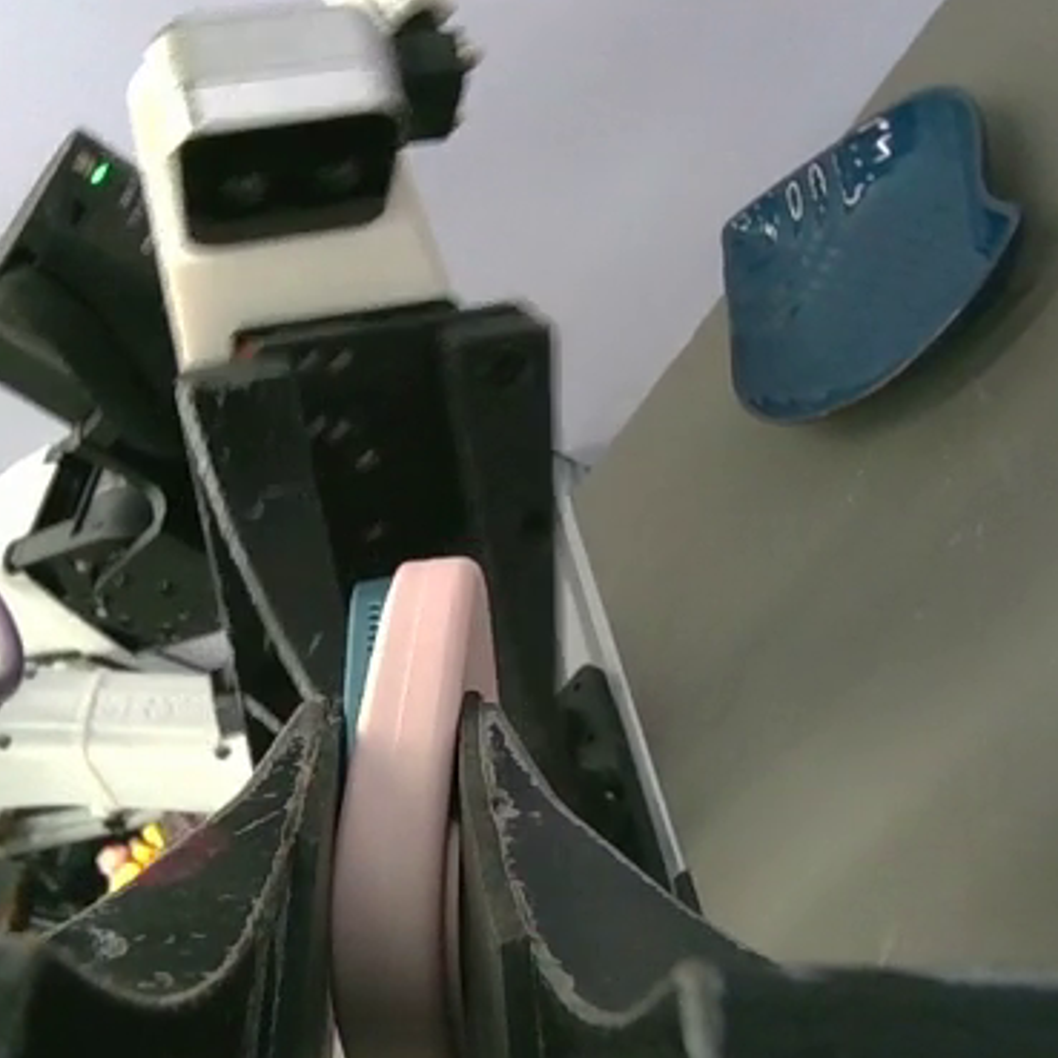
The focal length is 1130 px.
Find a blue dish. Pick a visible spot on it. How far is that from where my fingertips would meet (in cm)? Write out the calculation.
Where the fingertips would meet: at (407, 727), depth ~ 14.9 cm
Blue dish: at (873, 248), depth ~ 51.4 cm
Forward = object depth - fingertip depth = 51.4 - 14.9 = 36.5 cm
Right of the fingertips ~ 20.5 cm
Down from the fingertips ~ -17.0 cm
Straight-line distance = sqrt(forward**2 + right**2 + down**2) = sqrt(36.5**2 + 20.5**2 + (-17.0)**2) = 45.2 cm
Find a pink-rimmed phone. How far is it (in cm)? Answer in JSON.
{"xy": [431, 658], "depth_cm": 13.9}
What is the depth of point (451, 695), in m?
0.135
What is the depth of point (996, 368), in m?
0.439
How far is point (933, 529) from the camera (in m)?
0.438
